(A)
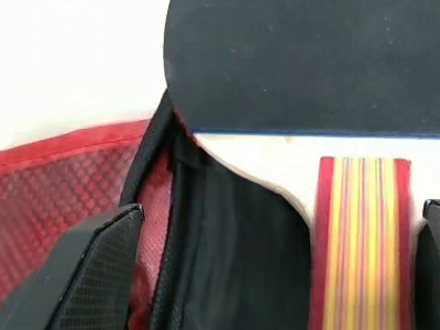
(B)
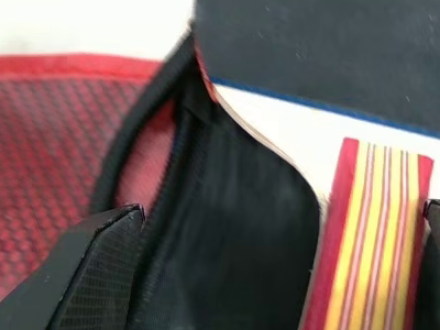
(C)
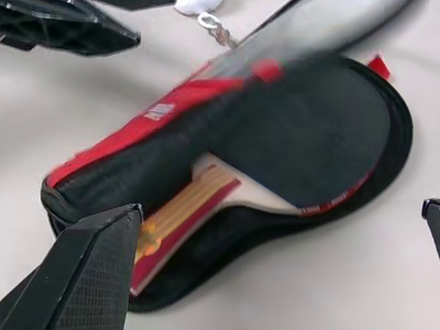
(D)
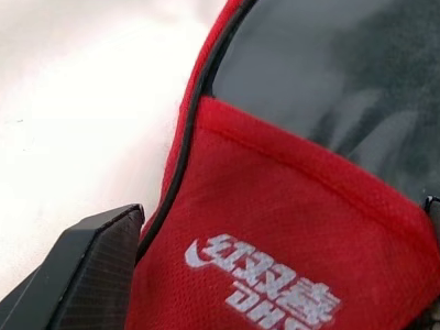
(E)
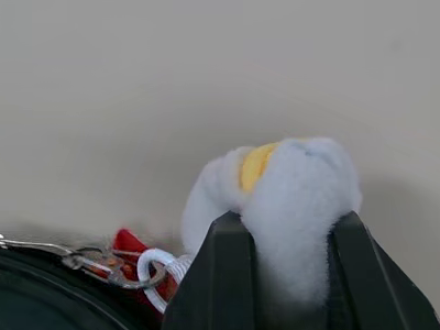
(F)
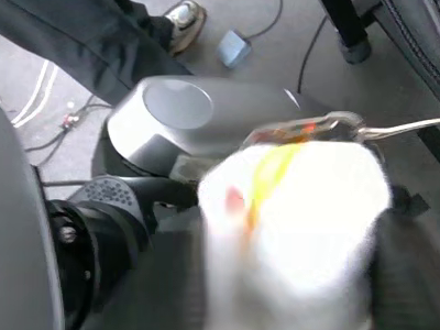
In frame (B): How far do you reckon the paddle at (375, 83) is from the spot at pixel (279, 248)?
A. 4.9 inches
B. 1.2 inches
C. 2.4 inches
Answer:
C
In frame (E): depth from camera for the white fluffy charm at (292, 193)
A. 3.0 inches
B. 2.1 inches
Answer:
A
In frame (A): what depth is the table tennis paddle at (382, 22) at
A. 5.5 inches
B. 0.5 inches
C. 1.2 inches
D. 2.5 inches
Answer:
A
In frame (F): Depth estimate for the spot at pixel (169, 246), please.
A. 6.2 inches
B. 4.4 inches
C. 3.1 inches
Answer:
C
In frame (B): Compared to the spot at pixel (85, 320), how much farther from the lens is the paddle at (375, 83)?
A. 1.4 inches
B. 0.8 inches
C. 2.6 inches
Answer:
C
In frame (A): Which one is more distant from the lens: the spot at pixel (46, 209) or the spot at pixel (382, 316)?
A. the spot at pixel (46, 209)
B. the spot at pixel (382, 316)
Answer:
A
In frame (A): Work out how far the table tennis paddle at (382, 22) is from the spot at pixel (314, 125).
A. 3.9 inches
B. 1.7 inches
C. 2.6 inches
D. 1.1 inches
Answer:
B
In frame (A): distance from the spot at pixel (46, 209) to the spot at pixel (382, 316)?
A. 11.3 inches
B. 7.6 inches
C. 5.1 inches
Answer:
C
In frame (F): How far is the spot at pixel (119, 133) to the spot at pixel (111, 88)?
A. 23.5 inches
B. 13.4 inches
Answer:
A
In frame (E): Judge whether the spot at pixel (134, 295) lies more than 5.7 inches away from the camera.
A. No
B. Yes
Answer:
A
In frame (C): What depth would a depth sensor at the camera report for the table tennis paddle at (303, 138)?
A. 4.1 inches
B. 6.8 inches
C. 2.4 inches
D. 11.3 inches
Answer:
D
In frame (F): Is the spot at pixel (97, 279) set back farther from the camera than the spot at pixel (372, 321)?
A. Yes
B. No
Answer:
A
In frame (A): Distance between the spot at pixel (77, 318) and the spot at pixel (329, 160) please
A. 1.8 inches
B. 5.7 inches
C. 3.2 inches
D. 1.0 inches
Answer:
C
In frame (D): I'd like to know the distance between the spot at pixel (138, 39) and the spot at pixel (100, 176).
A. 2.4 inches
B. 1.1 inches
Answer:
A
